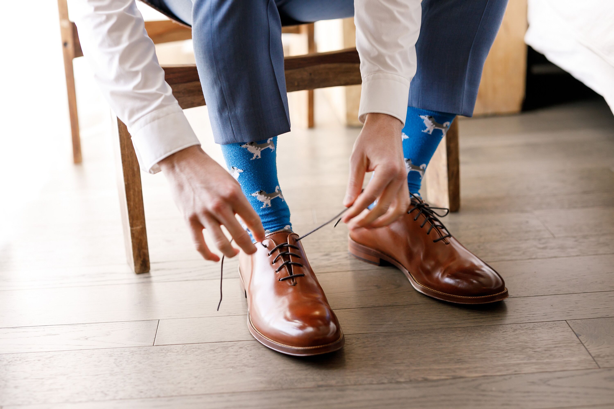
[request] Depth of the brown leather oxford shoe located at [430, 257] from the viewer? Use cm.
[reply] 119.0 cm
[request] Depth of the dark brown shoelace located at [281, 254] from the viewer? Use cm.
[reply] 111.5 cm
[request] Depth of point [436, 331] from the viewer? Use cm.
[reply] 109.2 cm
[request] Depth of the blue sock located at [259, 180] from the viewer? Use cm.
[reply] 112.1 cm
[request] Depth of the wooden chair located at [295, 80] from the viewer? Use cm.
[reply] 136.1 cm
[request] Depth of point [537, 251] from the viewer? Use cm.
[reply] 130.7 cm
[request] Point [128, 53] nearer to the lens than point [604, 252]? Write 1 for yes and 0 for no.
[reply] 1
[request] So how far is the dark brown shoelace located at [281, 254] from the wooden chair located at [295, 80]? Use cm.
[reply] 38.1 cm
